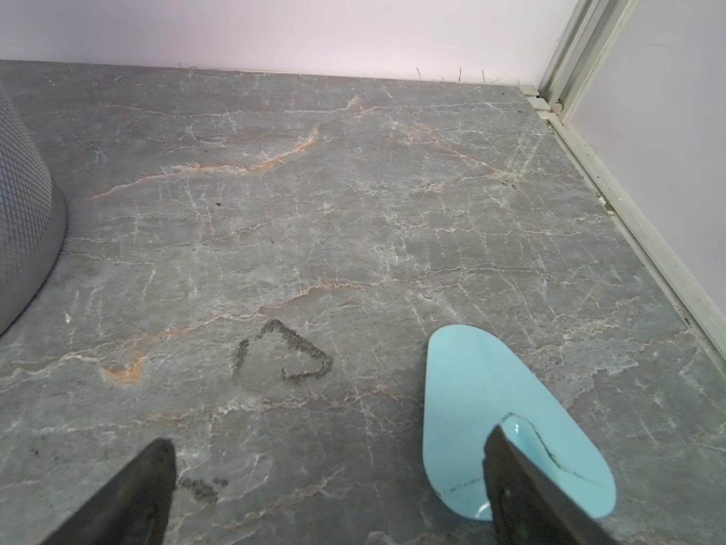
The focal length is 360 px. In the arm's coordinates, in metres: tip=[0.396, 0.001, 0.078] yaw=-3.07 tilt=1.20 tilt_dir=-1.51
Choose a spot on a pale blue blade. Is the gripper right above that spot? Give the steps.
Pale blue blade: at (482, 389)
Going straight down, the gripper lands at: (320, 510)
Offset right in the picture ≈ 0.071 m
Offset up in the picture ≈ 0.041 m
Picture right, in the arm's axes = (cos(yaw), sin(yaw)) = (cos(-3.07), sin(-3.07)) = (-0.997, -0.072)
Picture up, in the arm's axes = (-sin(yaw), cos(yaw)) = (0.072, -0.997)
Move = offset right × picture right + offset up × picture up = 0.071 × (-0.997, -0.072) + 0.041 × (0.072, -0.997) = (-0.068, -0.046) m
Goal = tip + move = (0.396, 0.001) + (-0.068, -0.046) = (0.328, -0.045) m
Length of the move = √((-0.068)² + (-0.046)²) = 0.082 m
Lined up (within 0.02 m)? 0.082 ≥ 0.02, so no
